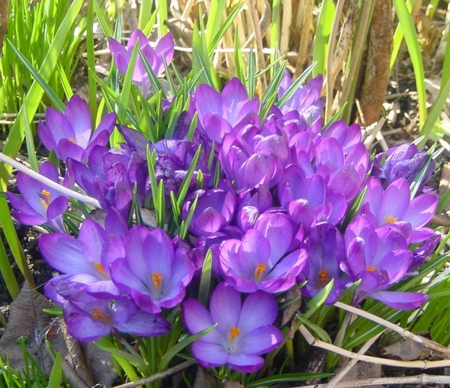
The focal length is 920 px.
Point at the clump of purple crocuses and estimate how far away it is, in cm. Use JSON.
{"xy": [224, 214], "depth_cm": 53.2}
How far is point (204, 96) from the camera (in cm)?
60.4
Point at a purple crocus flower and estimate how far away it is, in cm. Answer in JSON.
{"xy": [109, 318], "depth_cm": 50.2}
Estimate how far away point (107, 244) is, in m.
0.504
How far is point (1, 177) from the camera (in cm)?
64.0
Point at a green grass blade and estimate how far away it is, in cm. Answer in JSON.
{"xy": [40, 79], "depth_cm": 61.6}
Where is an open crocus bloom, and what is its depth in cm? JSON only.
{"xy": [233, 328], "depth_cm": 51.8}
